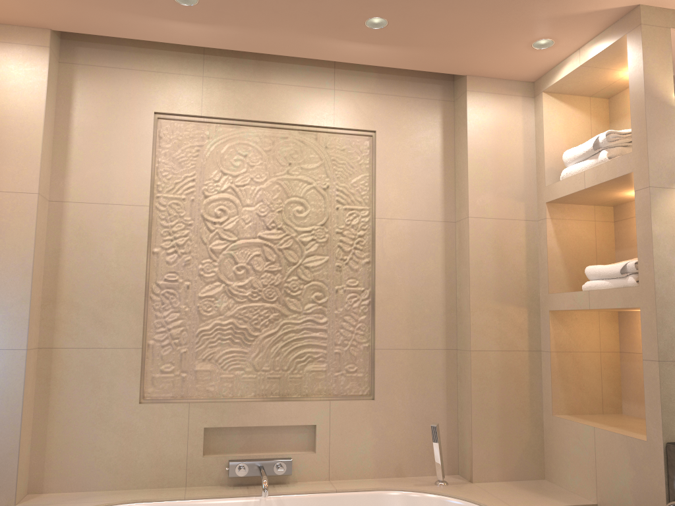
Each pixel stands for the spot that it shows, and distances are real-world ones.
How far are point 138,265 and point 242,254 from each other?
0.47m

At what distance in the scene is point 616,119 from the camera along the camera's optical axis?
293 cm

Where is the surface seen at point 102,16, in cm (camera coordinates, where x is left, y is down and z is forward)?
(96, -97, 240)

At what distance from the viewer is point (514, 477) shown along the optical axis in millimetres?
2729

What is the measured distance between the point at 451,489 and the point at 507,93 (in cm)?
192

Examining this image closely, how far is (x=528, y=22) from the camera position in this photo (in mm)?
2408

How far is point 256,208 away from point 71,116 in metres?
0.92

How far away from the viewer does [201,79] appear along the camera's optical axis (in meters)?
2.78

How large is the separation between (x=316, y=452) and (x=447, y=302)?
96cm

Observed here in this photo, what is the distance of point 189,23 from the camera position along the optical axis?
96.3 inches

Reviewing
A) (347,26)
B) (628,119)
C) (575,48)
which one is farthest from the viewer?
(628,119)

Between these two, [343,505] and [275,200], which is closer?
[343,505]

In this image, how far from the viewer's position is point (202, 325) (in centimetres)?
268

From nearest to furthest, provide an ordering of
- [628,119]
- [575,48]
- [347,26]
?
1. [347,26]
2. [575,48]
3. [628,119]

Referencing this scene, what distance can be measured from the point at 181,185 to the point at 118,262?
0.45 m

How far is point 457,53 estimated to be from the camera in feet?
8.82

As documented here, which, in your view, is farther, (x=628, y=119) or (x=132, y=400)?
(x=628, y=119)

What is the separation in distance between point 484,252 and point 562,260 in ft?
1.24

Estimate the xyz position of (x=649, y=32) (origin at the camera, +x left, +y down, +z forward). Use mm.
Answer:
(-1204, -850, 2254)

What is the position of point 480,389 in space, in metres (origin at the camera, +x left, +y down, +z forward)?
(-0.67, 0.64, 2.74)

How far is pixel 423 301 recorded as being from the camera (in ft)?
9.49

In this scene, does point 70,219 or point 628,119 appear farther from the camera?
point 628,119

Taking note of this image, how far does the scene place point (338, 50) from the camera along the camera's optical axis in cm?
267
